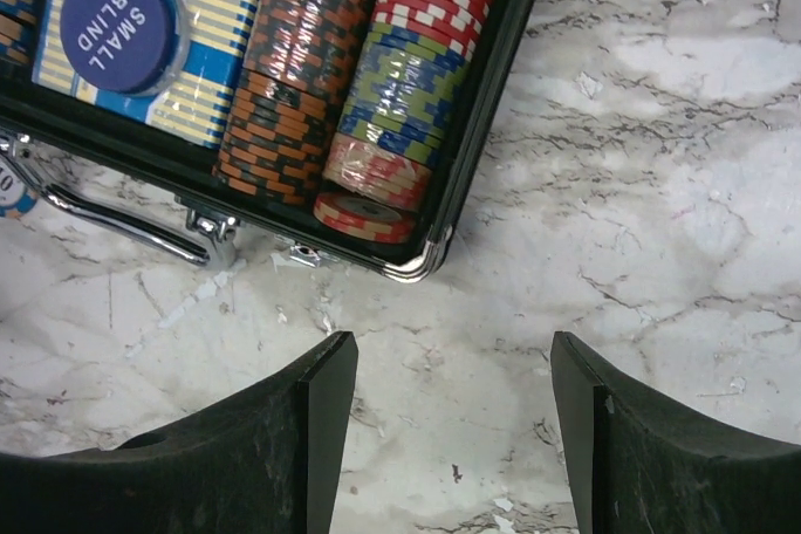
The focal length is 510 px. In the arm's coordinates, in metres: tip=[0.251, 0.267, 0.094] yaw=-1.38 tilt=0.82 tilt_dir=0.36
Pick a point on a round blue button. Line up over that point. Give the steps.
Round blue button: at (117, 27)
Going straight down, the gripper lands at: (493, 308)
Offset right in the picture ≈ -0.142 m
Offset up in the picture ≈ 0.115 m
Picture right, in the arm's axes = (cos(yaw), sin(yaw)) = (cos(-1.38), sin(-1.38)) = (0.190, -0.982)
Picture up, in the arm's axes = (-sin(yaw), cos(yaw)) = (0.982, 0.190)
Move = offset right × picture right + offset up × picture up = -0.142 × (0.190, -0.982) + 0.115 × (0.982, 0.190) = (0.086, 0.161) m
New position = tip + move = (0.251, 0.267) + (0.086, 0.161) = (0.337, 0.428) m
Distance to move = √(0.086² + 0.161²) = 0.183 m
Already lined up (within 0.02 m)? 0.183 ≥ 0.02, so no
